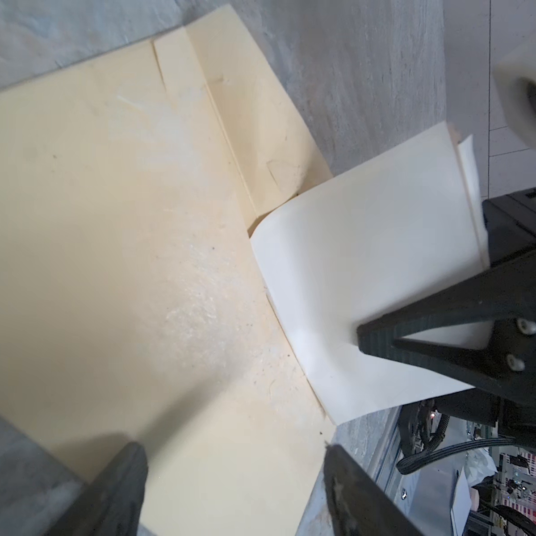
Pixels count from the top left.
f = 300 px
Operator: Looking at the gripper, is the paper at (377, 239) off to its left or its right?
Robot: right
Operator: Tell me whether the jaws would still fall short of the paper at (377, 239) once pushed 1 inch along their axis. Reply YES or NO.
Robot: YES.
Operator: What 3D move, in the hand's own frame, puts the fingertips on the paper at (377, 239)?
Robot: Right 0.063 m, up 0.046 m, forward 0.062 m.
